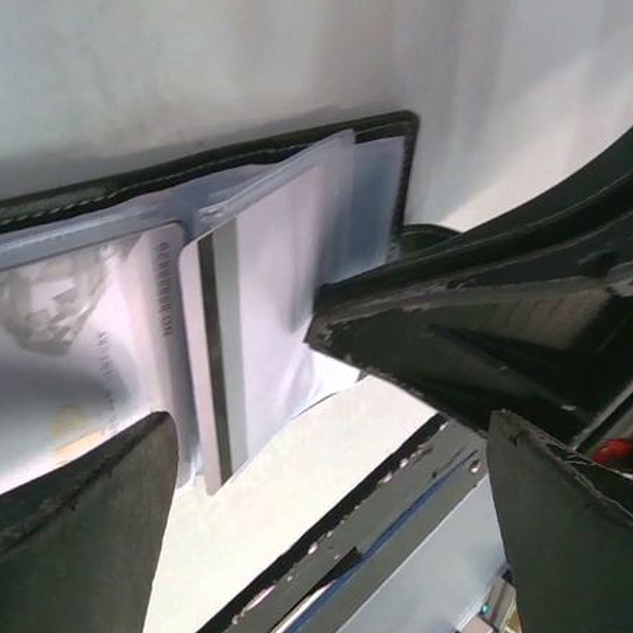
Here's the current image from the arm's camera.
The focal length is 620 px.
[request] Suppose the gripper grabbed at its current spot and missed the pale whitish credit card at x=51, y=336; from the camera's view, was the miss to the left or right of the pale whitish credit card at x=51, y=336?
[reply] right
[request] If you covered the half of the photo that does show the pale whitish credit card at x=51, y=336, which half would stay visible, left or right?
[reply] right
